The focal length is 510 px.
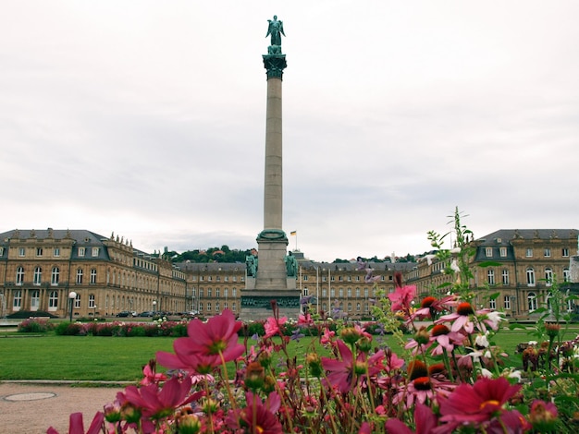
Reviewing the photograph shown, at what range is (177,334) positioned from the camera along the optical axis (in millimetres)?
30125

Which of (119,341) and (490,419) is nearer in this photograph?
(490,419)

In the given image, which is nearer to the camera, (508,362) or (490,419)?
(490,419)

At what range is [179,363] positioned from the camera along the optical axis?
5.13ft

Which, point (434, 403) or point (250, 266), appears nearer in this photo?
point (434, 403)

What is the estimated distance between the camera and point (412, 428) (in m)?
2.30

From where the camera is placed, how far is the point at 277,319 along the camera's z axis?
275 cm

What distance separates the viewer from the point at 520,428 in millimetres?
1357

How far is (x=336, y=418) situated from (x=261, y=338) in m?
0.67

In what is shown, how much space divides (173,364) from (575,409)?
7.70ft

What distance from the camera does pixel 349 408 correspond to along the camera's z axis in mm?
2387

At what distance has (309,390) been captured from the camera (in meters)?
3.00

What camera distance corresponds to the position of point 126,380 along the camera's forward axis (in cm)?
1303

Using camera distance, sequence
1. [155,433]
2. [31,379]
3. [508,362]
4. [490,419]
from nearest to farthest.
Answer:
1. [490,419]
2. [155,433]
3. [508,362]
4. [31,379]

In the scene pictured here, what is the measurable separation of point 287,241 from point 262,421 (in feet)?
114

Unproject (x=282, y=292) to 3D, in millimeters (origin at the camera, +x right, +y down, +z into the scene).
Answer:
(-467, 5075, 34625)

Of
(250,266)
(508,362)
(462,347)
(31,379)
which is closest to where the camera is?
(462,347)

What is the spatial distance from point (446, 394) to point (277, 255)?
112ft

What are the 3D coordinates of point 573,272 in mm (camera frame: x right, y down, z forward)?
(22310, 4389, 40344)

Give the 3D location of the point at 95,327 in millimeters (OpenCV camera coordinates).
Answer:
(-12233, 6978, 32469)

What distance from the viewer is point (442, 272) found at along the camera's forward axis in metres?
2.60

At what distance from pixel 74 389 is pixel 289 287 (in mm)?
22983

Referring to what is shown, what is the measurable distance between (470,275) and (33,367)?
54.7 feet
